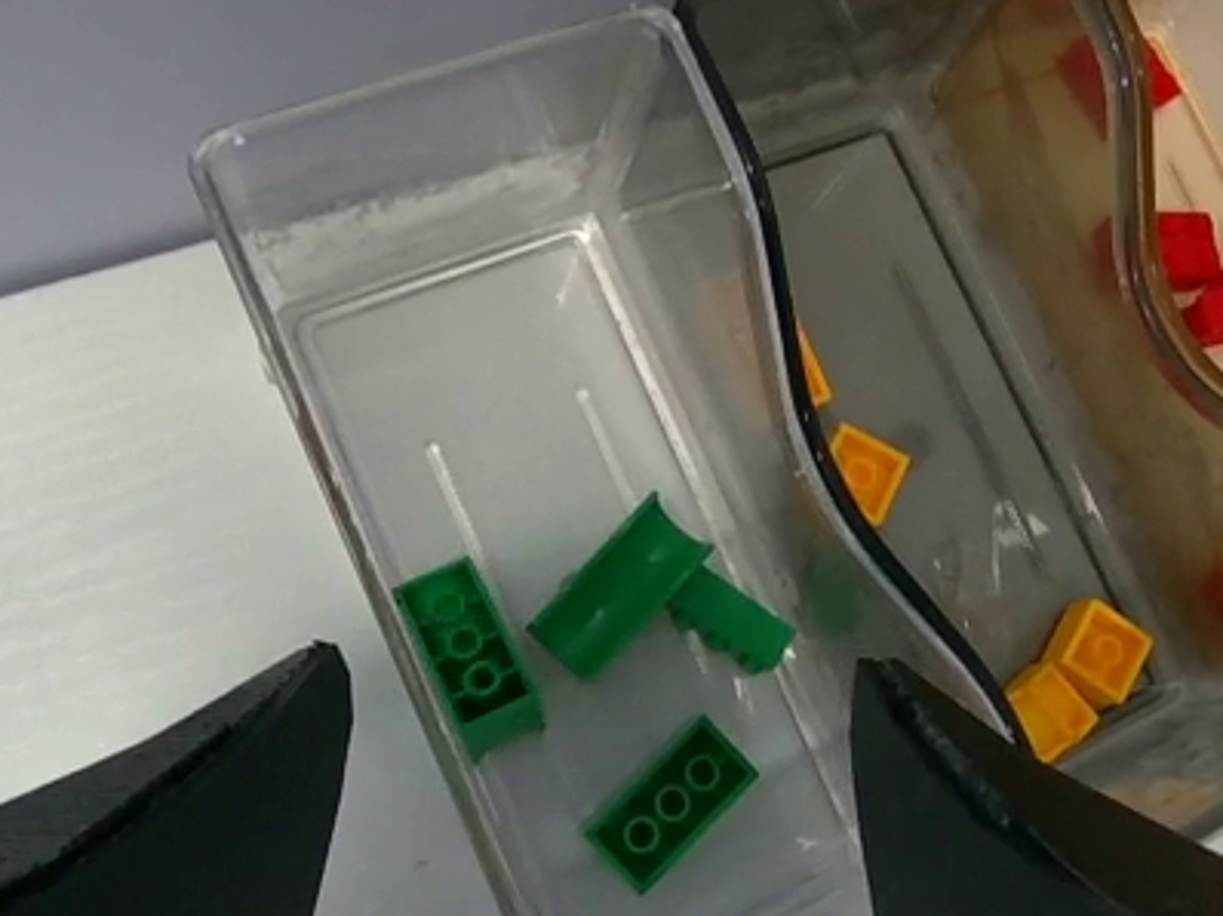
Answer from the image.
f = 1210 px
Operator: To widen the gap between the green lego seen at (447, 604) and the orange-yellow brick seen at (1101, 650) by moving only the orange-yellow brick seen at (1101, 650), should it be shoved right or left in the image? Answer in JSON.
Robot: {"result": "right"}
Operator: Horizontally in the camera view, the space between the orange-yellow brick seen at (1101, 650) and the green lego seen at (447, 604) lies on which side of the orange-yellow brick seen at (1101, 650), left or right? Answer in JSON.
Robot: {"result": "left"}
